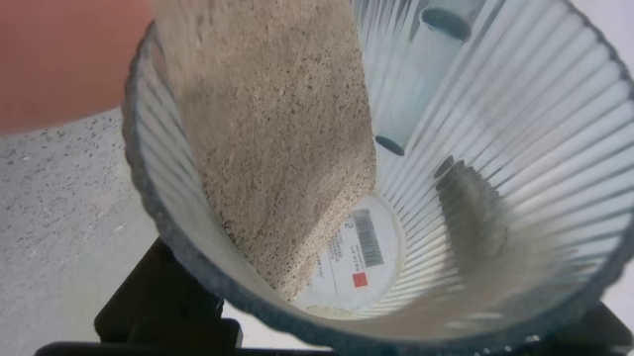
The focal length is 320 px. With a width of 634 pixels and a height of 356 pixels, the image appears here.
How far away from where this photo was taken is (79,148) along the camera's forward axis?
0.199 m

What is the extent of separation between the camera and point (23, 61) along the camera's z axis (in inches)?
5.08

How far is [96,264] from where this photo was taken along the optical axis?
371mm

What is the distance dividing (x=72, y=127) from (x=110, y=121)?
0.078ft

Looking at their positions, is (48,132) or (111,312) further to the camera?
(48,132)

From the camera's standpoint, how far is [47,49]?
0.438 feet

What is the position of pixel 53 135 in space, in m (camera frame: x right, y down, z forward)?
(-0.142, -0.025, 0.173)

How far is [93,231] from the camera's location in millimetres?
303

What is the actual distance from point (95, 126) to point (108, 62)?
1.93 inches

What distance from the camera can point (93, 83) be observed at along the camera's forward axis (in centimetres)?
16.7

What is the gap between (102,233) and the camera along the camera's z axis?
320 millimetres

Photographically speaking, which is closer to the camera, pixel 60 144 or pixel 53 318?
pixel 60 144

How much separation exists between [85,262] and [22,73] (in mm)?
277

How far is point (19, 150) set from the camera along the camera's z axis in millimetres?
163

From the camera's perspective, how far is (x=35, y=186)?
0.192m

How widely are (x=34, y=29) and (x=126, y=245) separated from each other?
1.134ft

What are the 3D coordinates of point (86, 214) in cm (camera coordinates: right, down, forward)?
(-19.0, 2.7, 26.5)

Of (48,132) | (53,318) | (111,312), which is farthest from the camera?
(53,318)

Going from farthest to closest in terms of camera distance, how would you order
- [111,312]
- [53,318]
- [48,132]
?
1. [53,318]
2. [48,132]
3. [111,312]

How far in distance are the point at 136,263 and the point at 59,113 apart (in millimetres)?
410

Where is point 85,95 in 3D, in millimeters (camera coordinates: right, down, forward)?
(-122, -46, 169)

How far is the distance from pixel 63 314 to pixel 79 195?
28.7cm
